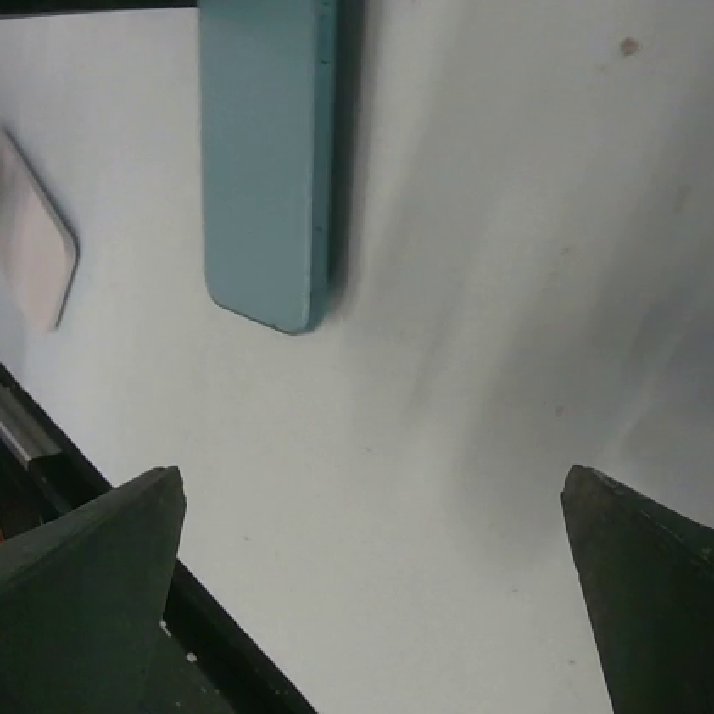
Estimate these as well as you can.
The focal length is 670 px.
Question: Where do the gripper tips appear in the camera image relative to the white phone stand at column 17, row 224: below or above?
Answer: below

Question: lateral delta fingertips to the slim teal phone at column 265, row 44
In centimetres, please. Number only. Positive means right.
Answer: -3.3

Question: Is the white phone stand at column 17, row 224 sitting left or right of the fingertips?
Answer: left

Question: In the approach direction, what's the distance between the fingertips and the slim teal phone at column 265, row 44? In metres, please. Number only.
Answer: 0.131

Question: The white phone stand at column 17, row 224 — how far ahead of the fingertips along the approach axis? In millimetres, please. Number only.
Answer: 216

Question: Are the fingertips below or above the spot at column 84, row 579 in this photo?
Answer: above

